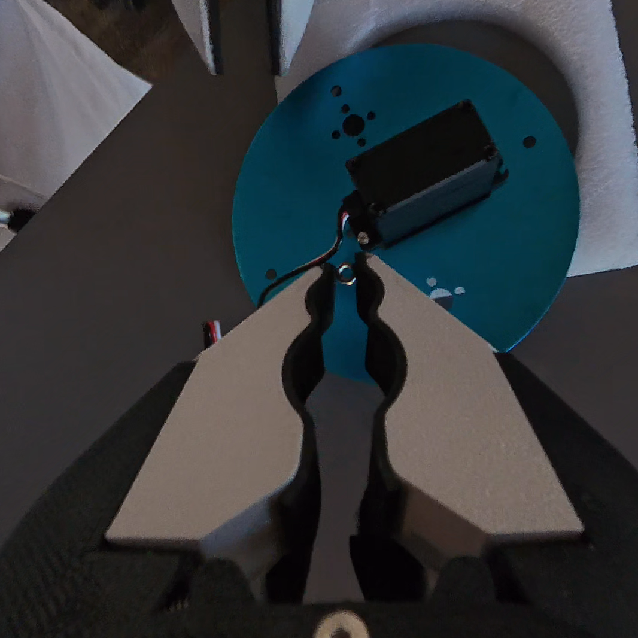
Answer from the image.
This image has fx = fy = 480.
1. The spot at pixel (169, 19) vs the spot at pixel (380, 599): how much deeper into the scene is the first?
134.3 cm
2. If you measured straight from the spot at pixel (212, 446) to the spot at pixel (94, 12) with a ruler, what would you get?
193.5 cm
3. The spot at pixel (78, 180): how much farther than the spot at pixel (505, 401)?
12.9 cm
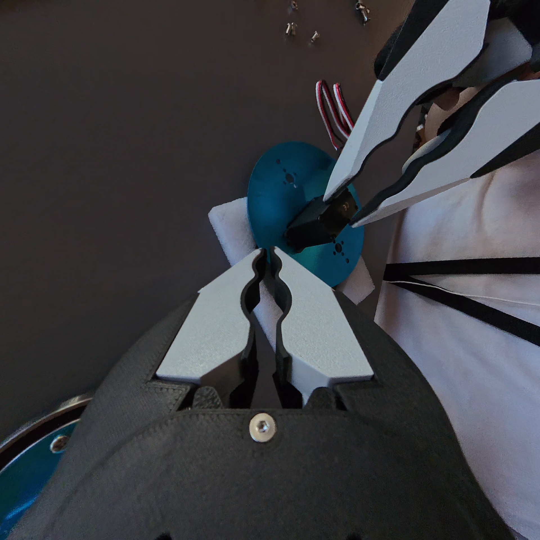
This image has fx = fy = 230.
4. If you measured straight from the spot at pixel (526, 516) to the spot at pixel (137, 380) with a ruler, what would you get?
30.1 cm
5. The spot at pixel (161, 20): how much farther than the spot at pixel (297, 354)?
8.3 cm
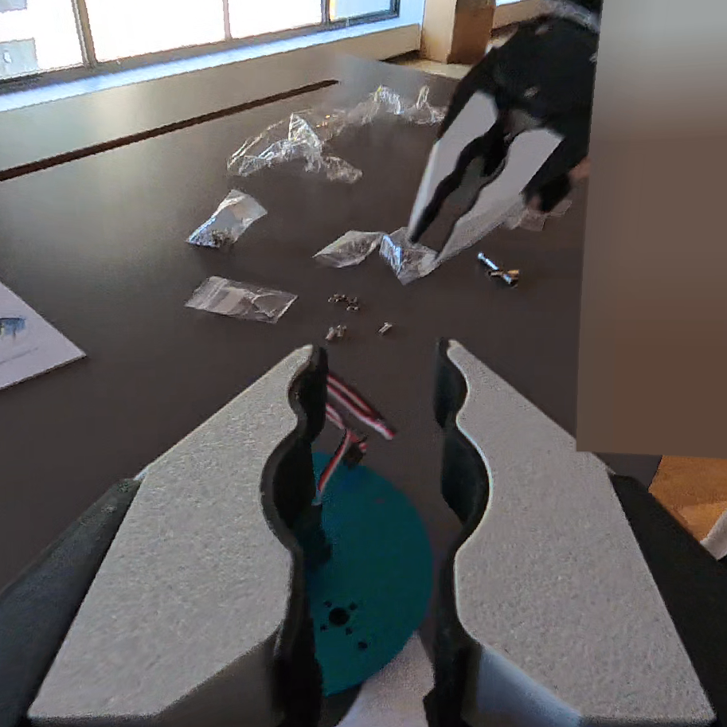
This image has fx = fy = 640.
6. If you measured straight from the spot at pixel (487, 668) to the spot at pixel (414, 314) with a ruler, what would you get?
38.6 cm
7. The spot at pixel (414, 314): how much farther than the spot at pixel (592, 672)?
38.2 cm
